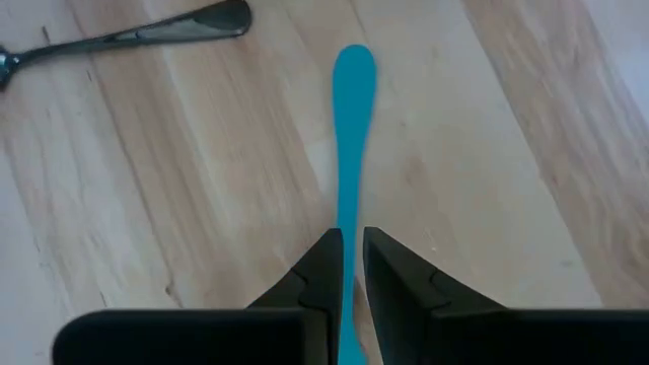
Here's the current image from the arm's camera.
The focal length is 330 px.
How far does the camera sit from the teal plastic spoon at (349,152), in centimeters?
14.2 centimeters.
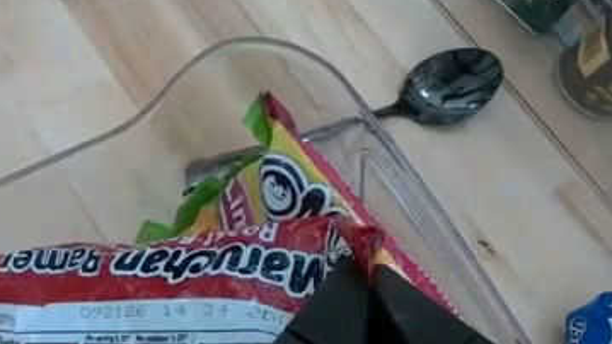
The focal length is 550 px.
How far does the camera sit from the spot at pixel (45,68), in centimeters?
26.3 centimeters.
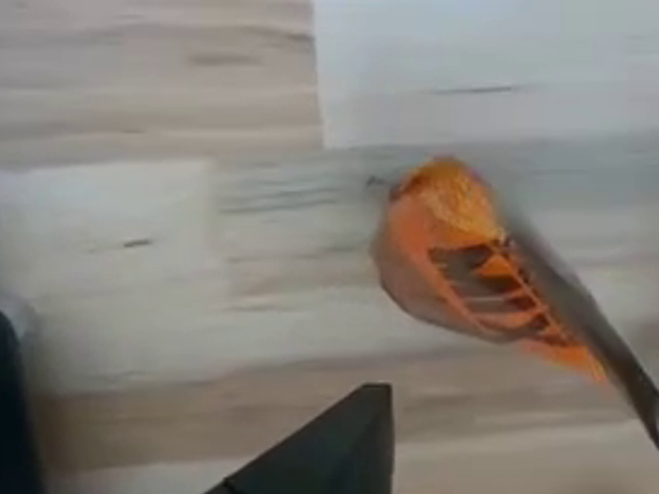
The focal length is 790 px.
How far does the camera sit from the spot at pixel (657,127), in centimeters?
21.4 centimeters.
